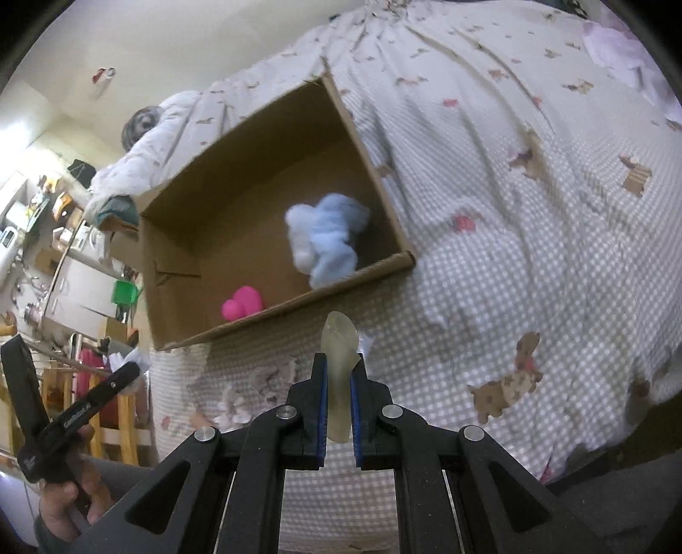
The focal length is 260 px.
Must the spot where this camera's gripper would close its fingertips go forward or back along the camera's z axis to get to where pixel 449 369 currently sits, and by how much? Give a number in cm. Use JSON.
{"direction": "forward", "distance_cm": 5.0}

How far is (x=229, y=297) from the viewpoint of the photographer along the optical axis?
1.056ft

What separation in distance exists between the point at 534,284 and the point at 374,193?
18.0 cm

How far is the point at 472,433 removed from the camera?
0.199 feet

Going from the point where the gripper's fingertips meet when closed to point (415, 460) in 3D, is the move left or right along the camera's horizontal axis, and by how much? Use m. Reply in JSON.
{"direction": "right", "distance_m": 0.018}

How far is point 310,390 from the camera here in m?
0.088

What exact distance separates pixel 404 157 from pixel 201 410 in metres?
0.398

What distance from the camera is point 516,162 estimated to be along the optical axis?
20.0cm

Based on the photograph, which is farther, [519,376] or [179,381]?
[179,381]

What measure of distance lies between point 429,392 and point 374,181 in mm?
157

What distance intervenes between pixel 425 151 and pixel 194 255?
1.132 ft

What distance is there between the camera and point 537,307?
152mm

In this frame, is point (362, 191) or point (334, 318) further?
point (362, 191)

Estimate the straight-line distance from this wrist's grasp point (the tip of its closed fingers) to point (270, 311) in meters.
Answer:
0.083

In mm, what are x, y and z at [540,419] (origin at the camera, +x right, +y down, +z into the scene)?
(146, 90, 132)

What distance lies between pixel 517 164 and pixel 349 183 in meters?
0.187

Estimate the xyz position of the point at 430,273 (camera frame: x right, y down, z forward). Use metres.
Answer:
(0.075, -0.018, 0.206)

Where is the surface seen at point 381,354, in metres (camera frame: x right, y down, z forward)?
(0.034, 0.048, 0.207)

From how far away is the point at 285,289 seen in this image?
0.288 m

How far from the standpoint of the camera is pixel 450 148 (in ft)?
0.813

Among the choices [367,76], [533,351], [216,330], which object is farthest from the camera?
[367,76]

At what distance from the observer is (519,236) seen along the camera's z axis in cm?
17.9

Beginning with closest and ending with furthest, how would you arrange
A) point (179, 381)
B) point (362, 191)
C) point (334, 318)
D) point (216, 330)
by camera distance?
point (334, 318), point (216, 330), point (362, 191), point (179, 381)

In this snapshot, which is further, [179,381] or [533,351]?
[179,381]

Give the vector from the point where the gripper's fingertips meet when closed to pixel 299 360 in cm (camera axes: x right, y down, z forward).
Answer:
(-3.8, 2.5, 11.1)

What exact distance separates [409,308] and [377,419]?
14.0 centimetres

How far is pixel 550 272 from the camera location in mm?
150
